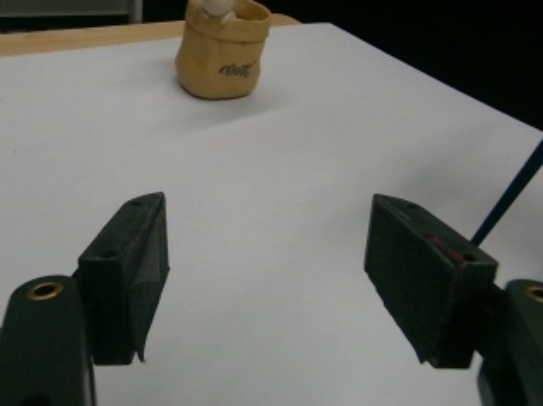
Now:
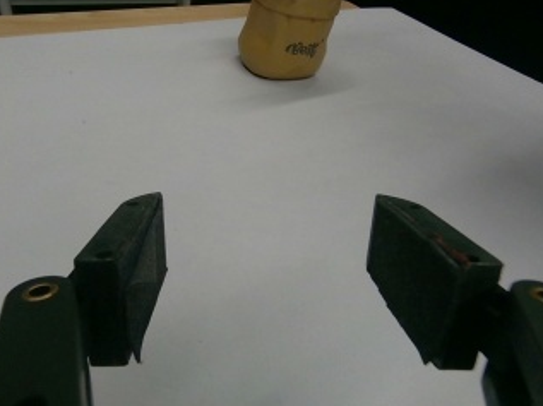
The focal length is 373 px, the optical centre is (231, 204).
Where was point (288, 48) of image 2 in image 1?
[222, 70]
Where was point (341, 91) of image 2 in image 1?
[277, 108]
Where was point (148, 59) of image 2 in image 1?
[84, 83]
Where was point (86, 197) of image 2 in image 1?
[15, 232]
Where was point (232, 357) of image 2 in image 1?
[161, 382]
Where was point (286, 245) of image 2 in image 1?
[218, 266]
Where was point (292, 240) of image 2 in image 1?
[223, 261]
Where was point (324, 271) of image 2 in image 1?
[254, 289]
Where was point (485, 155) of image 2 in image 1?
[410, 164]
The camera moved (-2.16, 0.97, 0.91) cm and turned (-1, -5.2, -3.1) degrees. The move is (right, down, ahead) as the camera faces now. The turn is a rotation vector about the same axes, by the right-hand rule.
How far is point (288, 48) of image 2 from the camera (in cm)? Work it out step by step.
Match in image 1: (222, 70)
Lens distortion: small
With the camera's turn undone = (222, 70) rotated by (1, 5.2, 3.1) degrees = (263, 63)
Shift in x = 263 - 288 = -25 px
Pixels from centre = 263 - 231 = 32 px
Depth = (focal length × move right - pixels from centre × move ahead) / shift = (373 × (-2.16) - 32 × 0.91) / (-25) = (-805.68 - 29.12) / (-25) = -834.8 / (-25) = 33.4 cm
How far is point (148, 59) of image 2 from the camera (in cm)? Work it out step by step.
Match in image 1: (84, 83)
Lens distortion: small
With the camera's turn undone = (84, 83) rotated by (1, 5.2, 3.1) degrees = (128, 73)
Shift in x = 128 - 148 = -20 px
Pixels from centre = 128 - 231 = -103 px
Depth = (focal length × move right - pixels from centre × move ahead) / shift = (373 × (-2.16) - (-103) × 0.91) / (-20) = (-805.68 - (-93.73)) / (-20) = -711.95 / (-20) = 35.6 cm
